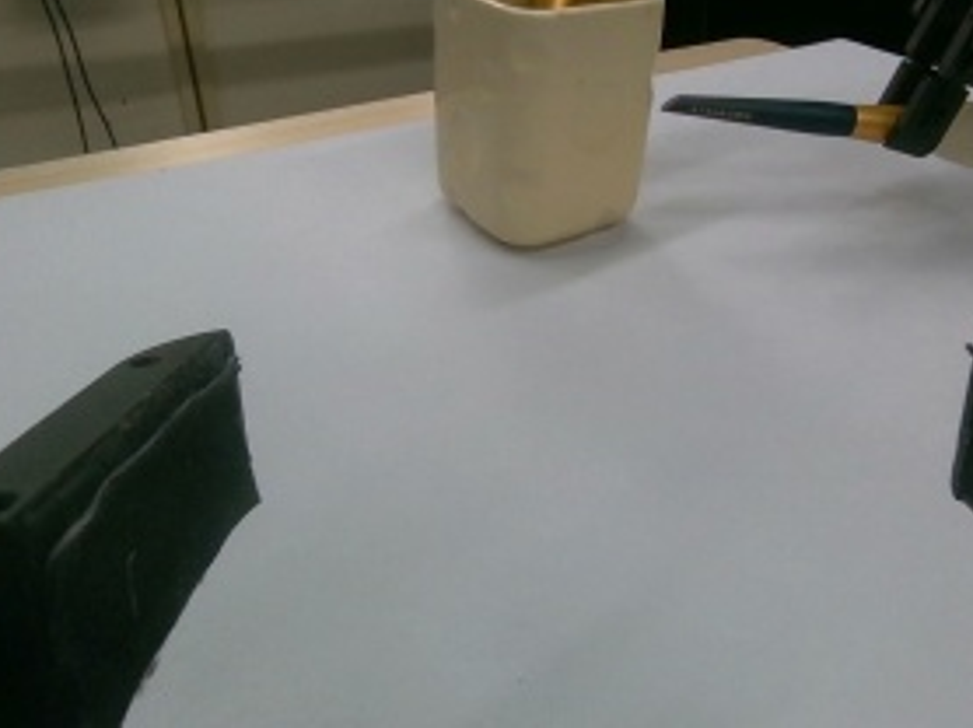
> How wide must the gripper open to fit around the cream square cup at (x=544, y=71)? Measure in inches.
3.8
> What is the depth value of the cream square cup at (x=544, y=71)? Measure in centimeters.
30.0
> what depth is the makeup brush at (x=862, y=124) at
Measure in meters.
0.378
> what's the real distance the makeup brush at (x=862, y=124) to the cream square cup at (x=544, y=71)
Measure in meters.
0.178
